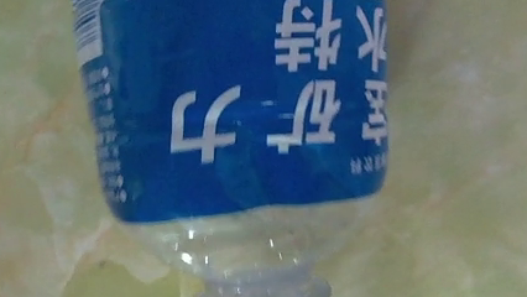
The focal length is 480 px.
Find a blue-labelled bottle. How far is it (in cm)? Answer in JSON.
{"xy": [235, 52], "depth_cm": 7.9}
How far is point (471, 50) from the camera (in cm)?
13.9
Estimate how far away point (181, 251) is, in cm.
8.7
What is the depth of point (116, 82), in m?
0.085
